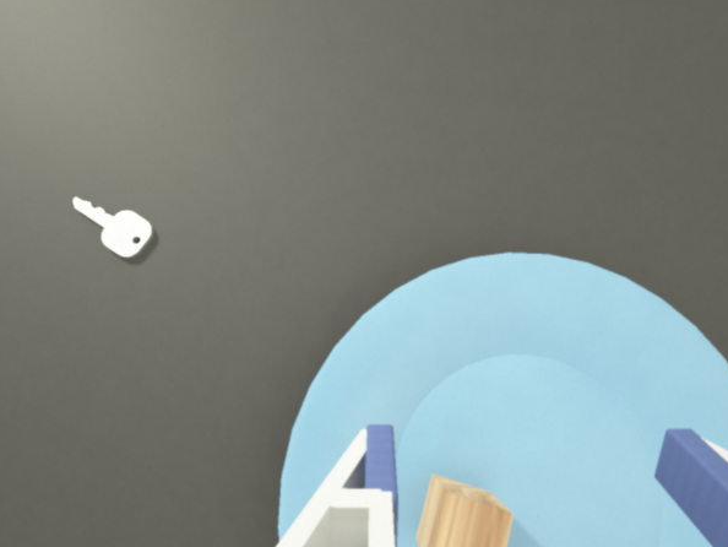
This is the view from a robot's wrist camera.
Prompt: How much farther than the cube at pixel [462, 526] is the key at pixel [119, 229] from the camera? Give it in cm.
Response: About 4.3 centimeters.

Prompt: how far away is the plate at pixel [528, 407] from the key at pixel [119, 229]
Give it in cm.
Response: Roughly 19.7 centimeters in a straight line.

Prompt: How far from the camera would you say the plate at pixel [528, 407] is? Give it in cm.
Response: I'd say 17.9 centimeters.

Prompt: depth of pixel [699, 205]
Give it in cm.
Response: 20.6 centimeters or so.

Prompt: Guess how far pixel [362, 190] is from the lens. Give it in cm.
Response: Depth: 20.1 centimeters.

